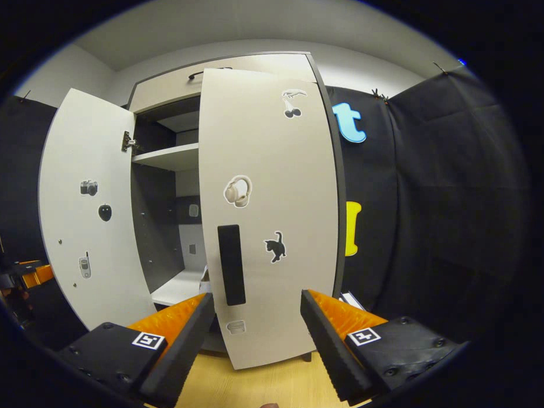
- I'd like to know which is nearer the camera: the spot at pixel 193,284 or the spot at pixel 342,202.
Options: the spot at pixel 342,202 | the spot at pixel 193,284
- the spot at pixel 342,202
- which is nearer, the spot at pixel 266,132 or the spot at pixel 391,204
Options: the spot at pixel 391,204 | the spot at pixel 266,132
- the spot at pixel 266,132
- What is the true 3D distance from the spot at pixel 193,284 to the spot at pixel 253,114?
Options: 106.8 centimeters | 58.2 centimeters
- 58.2 centimeters
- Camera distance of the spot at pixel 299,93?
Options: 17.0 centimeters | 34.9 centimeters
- 34.9 centimeters
